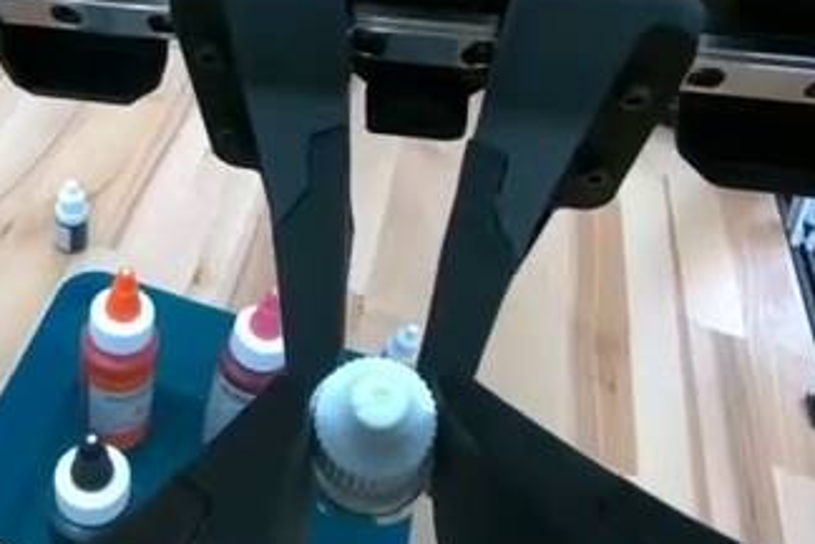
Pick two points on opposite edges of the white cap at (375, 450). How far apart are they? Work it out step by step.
Actual size ≈ 1.9 cm
Edges: (368, 358), (381, 513)
Apparent size = √((381 − 368)² + (513 − 358)²) = 156 px
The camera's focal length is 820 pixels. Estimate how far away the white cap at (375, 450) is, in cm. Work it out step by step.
Depth = focal length × actual size / apparent size = 820 × 1.9 / 156 = 10.0 cm
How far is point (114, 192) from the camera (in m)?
0.528
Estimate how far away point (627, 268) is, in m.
0.586
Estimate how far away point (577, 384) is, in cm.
50.5
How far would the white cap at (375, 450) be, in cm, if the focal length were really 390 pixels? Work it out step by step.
Depth = focal length × actual size / apparent size = 390 × 1.9 / 156 = 4.8 cm
